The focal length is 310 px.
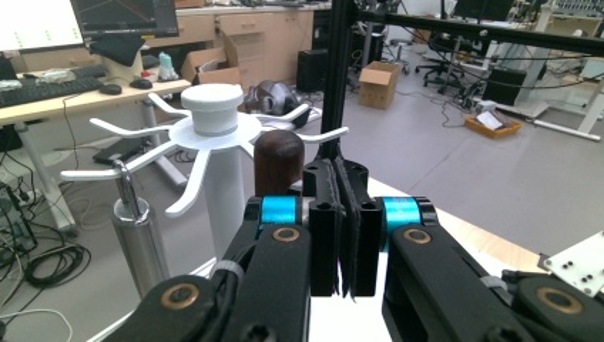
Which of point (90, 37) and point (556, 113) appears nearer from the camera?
point (90, 37)

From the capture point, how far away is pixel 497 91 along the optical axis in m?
3.19

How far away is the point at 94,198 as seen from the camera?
1.71 m

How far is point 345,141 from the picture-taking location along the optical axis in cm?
247.3

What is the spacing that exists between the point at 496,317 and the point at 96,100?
155.0cm

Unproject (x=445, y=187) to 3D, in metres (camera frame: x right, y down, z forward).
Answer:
(0.917, 0.109, 1.980)

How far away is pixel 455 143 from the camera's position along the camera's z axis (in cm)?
253.4

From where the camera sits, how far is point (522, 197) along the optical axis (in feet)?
6.28

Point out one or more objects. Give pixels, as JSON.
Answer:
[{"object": "metal cylinder", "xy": [136, 235]}, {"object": "dark wooden knob", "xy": [278, 163]}]

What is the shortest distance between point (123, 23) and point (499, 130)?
2.84 meters

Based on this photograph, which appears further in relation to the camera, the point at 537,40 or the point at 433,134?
the point at 433,134

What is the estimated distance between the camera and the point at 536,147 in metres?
2.54

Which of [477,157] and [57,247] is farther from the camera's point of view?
[477,157]

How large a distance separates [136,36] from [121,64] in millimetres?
233

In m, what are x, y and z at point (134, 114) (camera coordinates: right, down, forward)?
(-0.997, -0.332, 1.831)

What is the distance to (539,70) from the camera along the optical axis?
3191 mm

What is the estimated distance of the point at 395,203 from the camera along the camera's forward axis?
0.08 m

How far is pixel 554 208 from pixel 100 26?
265.9 cm
